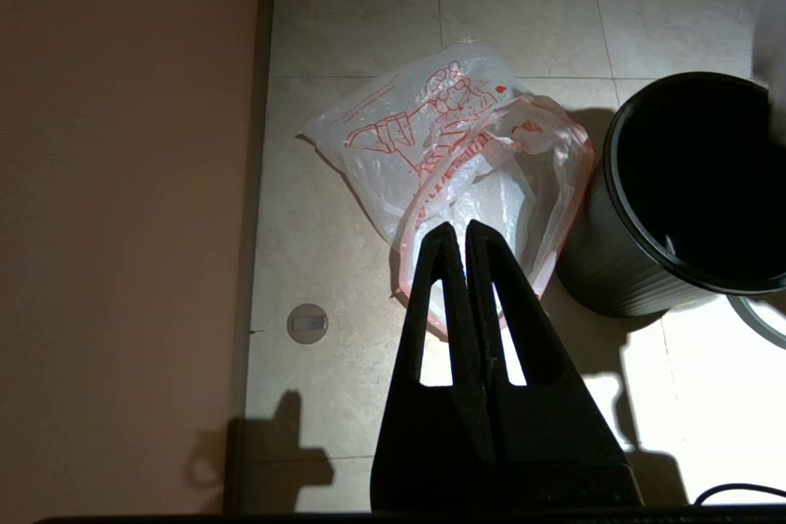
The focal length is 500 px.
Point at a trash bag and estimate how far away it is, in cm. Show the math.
Pixel: (456, 149)
Opposite edges: (379, 232), (572, 120)
Span in the image = sqrt((572 - 379)^2 + (232 - 120)^2) = 223 px
Real span ≈ 32.9 cm
Distance = focal length * real span / span in the image = 500 * 32.9 / 223 = 73.8 cm
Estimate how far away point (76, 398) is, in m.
0.341
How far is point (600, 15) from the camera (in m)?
1.068
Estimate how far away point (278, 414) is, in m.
0.703
